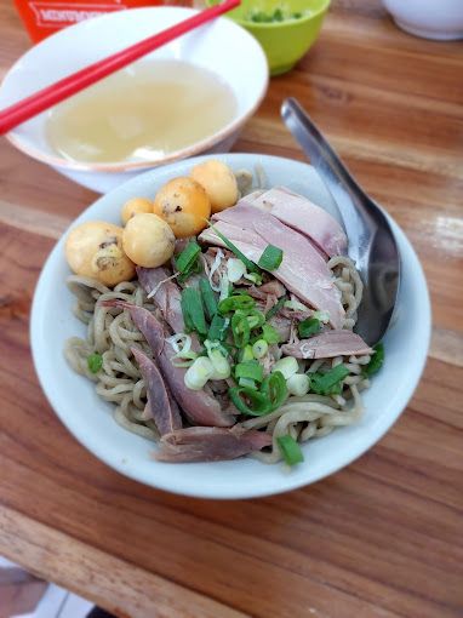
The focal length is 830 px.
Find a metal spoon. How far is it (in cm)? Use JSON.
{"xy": [356, 227], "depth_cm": 41.4}
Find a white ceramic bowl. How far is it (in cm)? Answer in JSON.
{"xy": [238, 470], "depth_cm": 34.0}
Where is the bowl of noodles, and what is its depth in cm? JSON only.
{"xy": [259, 376], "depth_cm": 35.1}
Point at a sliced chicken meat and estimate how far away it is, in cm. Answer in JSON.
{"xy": [295, 258], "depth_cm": 38.8}
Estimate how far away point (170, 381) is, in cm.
36.5
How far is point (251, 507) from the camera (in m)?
0.376
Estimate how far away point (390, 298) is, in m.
0.379
